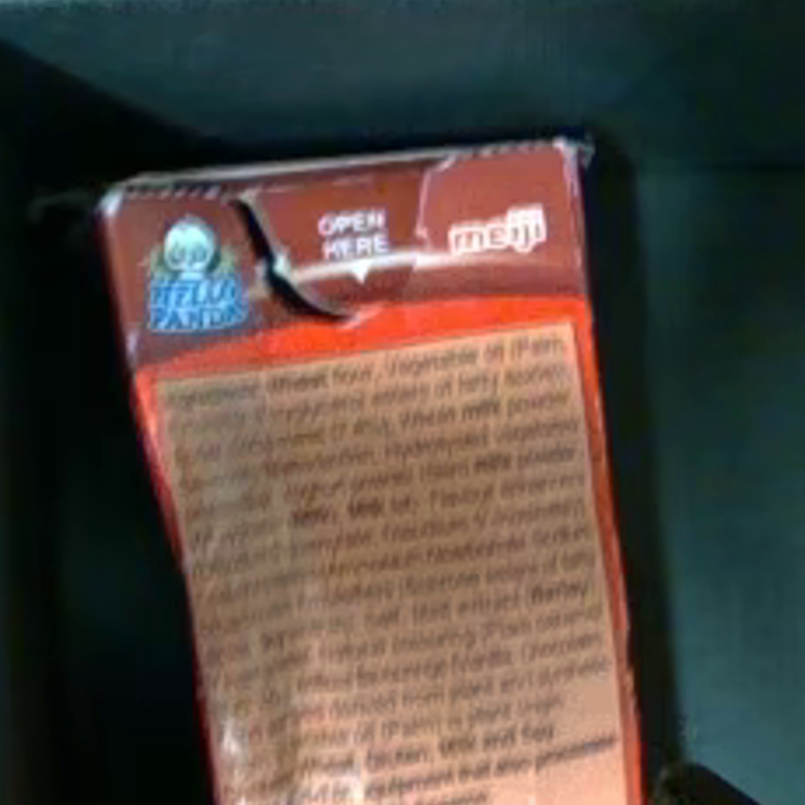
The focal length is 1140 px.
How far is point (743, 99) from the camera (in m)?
0.144
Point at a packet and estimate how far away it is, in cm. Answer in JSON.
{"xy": [355, 299], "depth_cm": 13.7}
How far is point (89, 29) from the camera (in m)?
0.109
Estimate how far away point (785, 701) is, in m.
0.186
